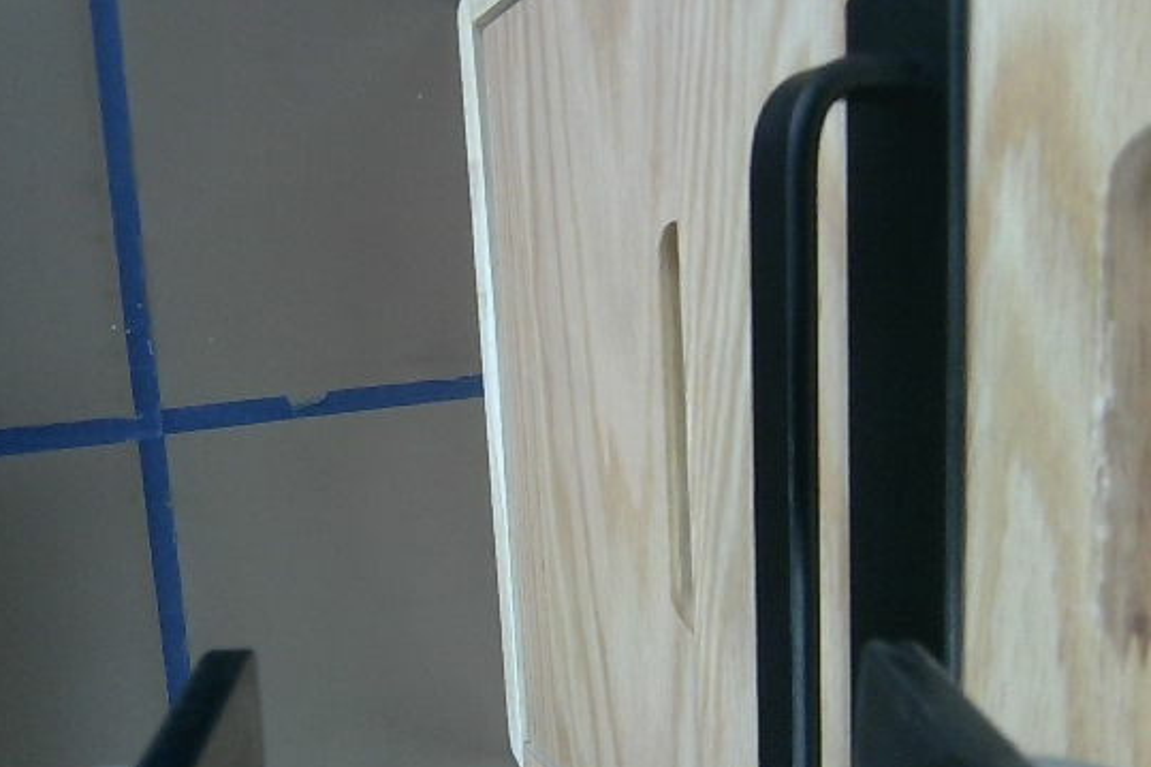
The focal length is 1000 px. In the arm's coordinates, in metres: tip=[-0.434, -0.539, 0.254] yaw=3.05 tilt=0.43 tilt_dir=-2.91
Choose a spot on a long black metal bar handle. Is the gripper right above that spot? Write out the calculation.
Long black metal bar handle: at (786, 464)
Where the gripper would land: (270, 491)
Gap right in the image ≈ 0.052 m
Gap up in the image ≈ 0.030 m
Image right, in the arm's axes = (cos(yaw), sin(yaw)) = (cos(3.05), sin(3.05)) = (-0.996, 0.091)
Image up, in the arm's axes = (-sin(yaw), cos(yaw)) = (-0.091, -0.996)
Move = gap right × image right + gap up × image up = 0.052 × (-0.996, 0.091) + 0.030 × (-0.091, -0.996) = (-0.055, -0.025) m
Target = tip + move = (-0.434, -0.539) + (-0.055, -0.025) = (-0.489, -0.564) m
Distance to move = √((-0.055)² + (-0.025)²) = 0.060 m
Lined up (within 0.02 m)? 0.060 ≥ 0.02, so no
